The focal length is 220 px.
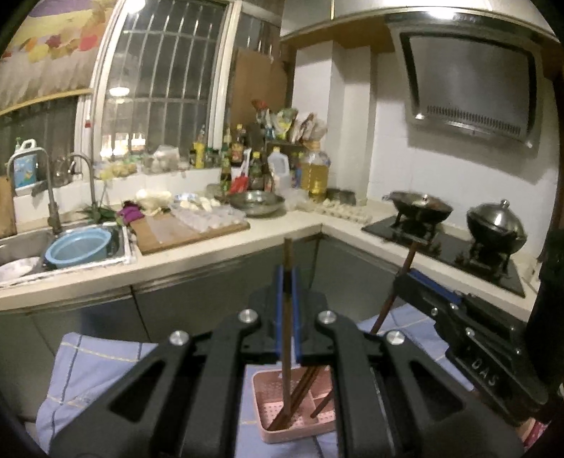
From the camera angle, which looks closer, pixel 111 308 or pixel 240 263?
pixel 111 308

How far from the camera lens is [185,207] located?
0.78 metres

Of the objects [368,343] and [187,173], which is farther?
[187,173]

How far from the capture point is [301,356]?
0.07 metres

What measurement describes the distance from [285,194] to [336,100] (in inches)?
25.84

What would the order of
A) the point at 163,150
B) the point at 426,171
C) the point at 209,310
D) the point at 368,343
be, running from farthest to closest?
the point at 426,171, the point at 163,150, the point at 209,310, the point at 368,343

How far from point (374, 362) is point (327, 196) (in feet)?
3.83

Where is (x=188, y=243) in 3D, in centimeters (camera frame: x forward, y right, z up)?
(61.7, -27.9, -4.6)

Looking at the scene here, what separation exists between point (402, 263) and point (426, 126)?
801 millimetres

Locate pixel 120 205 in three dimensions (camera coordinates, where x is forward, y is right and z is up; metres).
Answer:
(0.756, -0.693, 0.094)

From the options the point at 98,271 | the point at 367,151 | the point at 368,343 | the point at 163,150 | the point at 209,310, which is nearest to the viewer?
the point at 368,343

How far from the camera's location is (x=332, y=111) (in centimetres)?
110.9

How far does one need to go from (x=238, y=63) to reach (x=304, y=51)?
447 millimetres

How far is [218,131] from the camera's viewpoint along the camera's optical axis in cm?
109.5

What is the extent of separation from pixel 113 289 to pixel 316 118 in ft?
4.05

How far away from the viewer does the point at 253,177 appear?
107.8cm

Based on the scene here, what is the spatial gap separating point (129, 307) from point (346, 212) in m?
0.94

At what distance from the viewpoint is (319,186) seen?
1.11 metres

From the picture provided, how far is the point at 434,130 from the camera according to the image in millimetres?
881

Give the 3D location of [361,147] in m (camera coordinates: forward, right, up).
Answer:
(1.146, 0.455, 0.465)

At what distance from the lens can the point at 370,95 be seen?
40.32 inches

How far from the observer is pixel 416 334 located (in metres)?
0.46

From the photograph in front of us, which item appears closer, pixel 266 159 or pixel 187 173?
pixel 187 173
